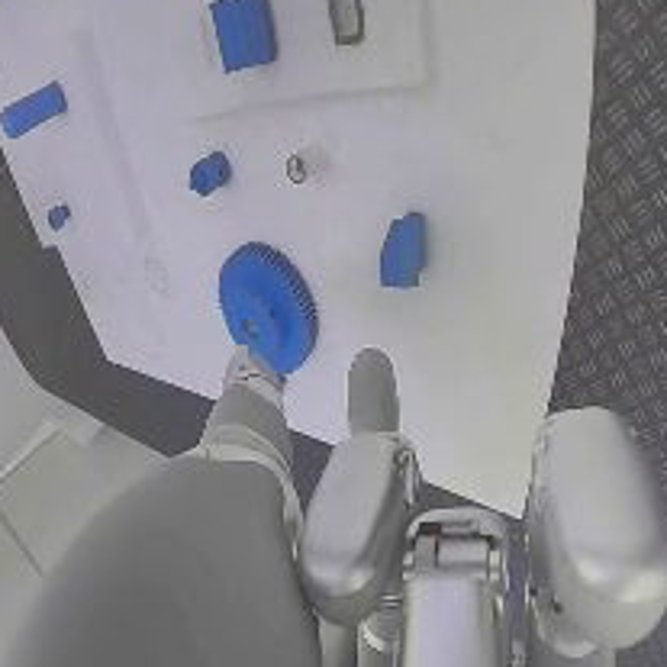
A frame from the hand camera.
what is distance of the gear at pixel column 265, row 301 to the camera
A rough figure will do.
Answer: 0.22m.
What's the length of the vector from point column 46, row 169 to the gear at pixel column 265, row 301? A rough figure will do.
Answer: 0.19m.
From where this photo was taken, how far away is point column 133, row 317? A rough figure will do.
Answer: 0.33m.
